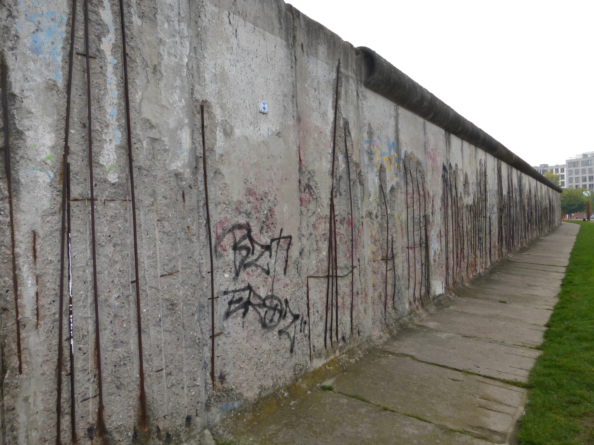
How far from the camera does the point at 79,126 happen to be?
76.1 inches

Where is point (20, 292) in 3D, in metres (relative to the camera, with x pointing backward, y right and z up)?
(-1.73, -1.13, -0.29)

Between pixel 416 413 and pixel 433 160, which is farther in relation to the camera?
pixel 433 160

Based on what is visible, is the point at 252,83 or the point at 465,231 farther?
the point at 465,231

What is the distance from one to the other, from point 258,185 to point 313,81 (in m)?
1.23

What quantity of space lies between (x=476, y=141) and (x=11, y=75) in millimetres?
8169

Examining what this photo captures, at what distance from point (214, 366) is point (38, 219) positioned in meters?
1.31

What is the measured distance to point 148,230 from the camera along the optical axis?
2209 millimetres

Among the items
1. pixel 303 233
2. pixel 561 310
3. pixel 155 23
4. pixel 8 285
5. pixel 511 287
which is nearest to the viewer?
pixel 8 285

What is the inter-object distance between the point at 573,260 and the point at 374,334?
27.7ft

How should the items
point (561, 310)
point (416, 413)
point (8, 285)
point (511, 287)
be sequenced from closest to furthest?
point (8, 285) → point (416, 413) → point (561, 310) → point (511, 287)

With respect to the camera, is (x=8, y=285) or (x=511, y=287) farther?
(x=511, y=287)

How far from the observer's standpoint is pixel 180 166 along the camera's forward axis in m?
2.39

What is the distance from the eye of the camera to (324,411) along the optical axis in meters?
2.88

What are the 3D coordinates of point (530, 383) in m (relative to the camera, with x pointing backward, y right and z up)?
(-3.36, 1.86, -1.29)

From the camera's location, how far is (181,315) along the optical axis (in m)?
2.36

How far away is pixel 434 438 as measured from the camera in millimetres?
2564

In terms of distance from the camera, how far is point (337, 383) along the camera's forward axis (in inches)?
132

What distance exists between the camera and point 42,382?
1.77 metres

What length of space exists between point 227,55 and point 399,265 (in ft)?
10.5

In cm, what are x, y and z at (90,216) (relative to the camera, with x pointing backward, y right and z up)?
(-196, -96, 3)

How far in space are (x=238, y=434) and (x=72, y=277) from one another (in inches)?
53.8

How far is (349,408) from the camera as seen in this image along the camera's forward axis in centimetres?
291
